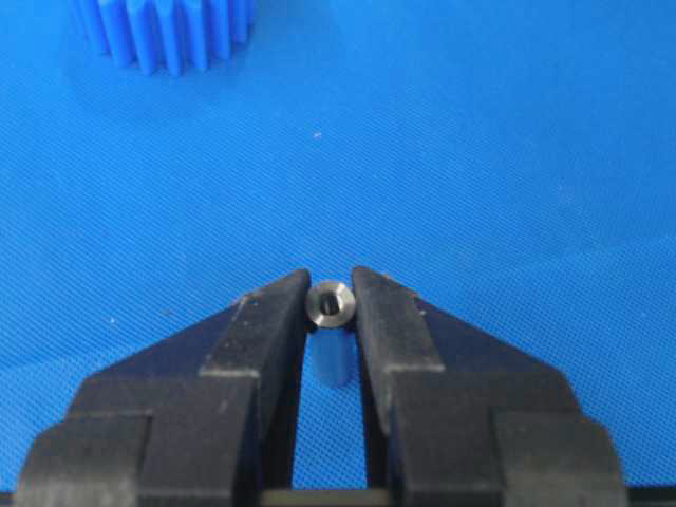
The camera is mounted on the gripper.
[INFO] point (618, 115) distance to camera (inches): 10.3
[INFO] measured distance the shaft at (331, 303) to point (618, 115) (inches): 6.7
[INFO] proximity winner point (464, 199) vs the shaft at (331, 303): shaft at (331, 303)
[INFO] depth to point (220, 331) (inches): 4.1
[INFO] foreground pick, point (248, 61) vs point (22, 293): point (22, 293)
